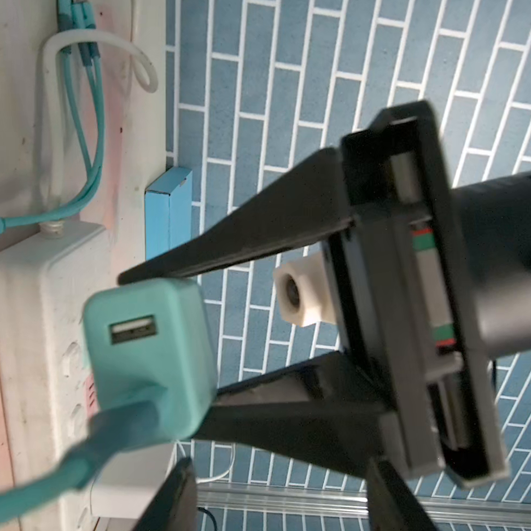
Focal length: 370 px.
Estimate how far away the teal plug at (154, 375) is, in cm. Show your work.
True size ~ 4.0 cm
Edges: (137, 283), (167, 441)
Size in pixels = sqrt((167 - 137)**2 + (441 - 283)**2) = 161 px
Depth = focal length * true size / size in pixels = 370 * 4.0 / 161 = 9.2 cm
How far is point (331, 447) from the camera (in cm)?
10.1
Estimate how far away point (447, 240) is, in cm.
8.8
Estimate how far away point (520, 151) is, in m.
0.530
